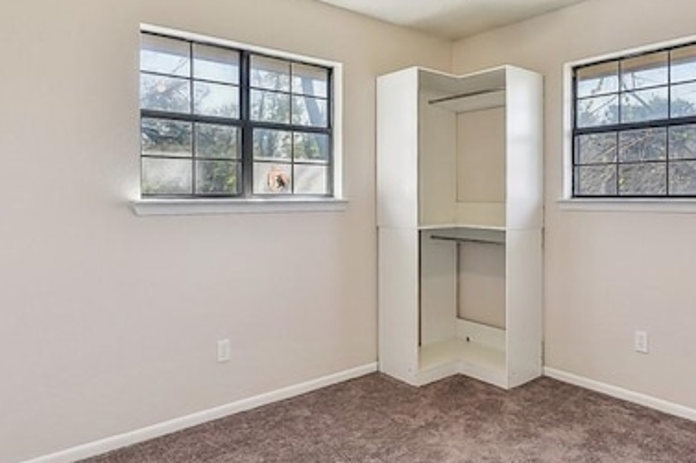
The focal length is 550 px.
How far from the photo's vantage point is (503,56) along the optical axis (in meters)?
3.96

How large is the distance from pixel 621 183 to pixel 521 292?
3.13ft

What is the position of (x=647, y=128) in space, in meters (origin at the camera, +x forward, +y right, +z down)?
(3.23, 1.85, -0.64)

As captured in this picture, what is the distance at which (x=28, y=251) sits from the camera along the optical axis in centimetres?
268

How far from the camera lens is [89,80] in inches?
110

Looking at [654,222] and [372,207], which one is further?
[372,207]

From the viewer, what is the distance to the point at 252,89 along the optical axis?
135 inches

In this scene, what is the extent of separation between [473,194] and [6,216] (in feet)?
9.91

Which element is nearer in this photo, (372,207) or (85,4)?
(85,4)

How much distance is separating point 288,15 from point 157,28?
33.1 inches

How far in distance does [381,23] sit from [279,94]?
3.22ft

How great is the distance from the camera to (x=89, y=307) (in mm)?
2862

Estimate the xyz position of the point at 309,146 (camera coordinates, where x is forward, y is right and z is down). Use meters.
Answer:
(3.71, -0.25, -0.58)

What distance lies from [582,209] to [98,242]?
9.32ft

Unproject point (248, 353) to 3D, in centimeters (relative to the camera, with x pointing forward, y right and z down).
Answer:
(341, -58, 71)

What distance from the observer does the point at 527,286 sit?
367 cm

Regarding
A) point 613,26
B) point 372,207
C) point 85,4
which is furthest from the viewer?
point 372,207

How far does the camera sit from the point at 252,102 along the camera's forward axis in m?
3.42

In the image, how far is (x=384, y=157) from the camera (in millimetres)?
3819

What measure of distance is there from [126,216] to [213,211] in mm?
456

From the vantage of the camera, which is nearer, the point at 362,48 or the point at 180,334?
the point at 180,334

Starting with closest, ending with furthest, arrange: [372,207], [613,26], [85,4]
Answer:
1. [85,4]
2. [613,26]
3. [372,207]

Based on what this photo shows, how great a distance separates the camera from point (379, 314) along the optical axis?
3.98 meters
